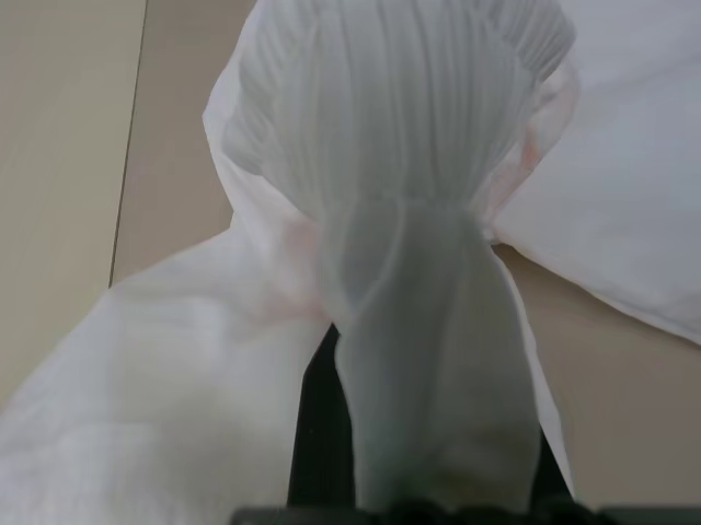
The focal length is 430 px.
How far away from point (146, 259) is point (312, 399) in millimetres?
152

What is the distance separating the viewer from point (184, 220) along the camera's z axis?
19.8 cm

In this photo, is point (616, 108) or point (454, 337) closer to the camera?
point (454, 337)

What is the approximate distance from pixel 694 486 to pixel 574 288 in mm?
69

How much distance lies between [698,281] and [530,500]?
12.4 cm

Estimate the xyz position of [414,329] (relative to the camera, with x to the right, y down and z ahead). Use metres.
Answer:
(0.011, 0.011, 0.074)

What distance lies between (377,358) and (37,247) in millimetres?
222

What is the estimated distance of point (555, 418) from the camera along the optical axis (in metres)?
0.144

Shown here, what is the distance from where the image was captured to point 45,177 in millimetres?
235

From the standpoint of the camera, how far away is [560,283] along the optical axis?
15.8 cm

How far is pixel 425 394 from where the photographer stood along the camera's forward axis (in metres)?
0.070

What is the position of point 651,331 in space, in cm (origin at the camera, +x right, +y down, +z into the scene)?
(10.4, 2.3, 14.7)

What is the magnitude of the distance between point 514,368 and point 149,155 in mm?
206

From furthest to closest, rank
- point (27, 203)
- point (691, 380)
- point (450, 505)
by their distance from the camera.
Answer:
point (27, 203) > point (691, 380) > point (450, 505)

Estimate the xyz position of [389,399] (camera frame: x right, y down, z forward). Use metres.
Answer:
(0.007, 0.022, 0.070)

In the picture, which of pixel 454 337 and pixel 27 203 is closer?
pixel 454 337

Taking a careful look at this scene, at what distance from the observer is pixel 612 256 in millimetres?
150

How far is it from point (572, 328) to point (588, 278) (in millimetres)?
19

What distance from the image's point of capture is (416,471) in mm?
67

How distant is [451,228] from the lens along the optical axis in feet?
0.268

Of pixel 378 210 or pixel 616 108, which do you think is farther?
pixel 616 108

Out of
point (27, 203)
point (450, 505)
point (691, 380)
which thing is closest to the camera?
point (450, 505)

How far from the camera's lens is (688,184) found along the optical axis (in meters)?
0.154
